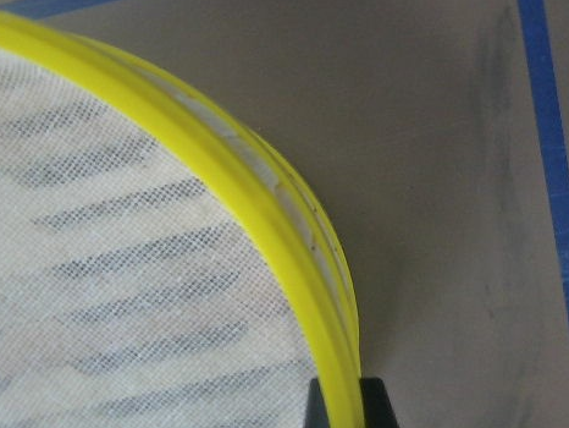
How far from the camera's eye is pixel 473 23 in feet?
0.741

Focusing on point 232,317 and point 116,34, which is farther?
point 116,34

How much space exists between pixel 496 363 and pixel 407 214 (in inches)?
3.04

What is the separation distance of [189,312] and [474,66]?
153 mm

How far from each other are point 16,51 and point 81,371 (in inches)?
3.63

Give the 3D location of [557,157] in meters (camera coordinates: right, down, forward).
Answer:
(0.113, -0.024, 0.230)

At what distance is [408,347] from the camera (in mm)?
250

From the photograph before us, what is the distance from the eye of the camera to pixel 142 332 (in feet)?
0.529

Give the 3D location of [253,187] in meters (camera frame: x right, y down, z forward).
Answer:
(-0.006, -0.005, 0.118)

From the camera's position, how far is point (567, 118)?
8.94 inches

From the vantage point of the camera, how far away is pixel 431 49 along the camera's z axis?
22.9 cm

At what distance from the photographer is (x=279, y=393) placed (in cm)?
15.7

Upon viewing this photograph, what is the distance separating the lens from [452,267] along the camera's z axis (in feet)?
0.794

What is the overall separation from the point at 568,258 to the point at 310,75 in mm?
134

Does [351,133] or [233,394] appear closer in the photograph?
[233,394]

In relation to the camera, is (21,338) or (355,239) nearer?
(21,338)

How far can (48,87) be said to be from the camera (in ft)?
0.487

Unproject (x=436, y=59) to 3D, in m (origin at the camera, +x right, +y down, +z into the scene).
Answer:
(0.063, -0.064, 0.230)

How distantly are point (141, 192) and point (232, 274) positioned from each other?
0.109 feet

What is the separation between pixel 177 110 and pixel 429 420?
0.198m

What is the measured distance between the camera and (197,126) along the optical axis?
11.8 centimetres
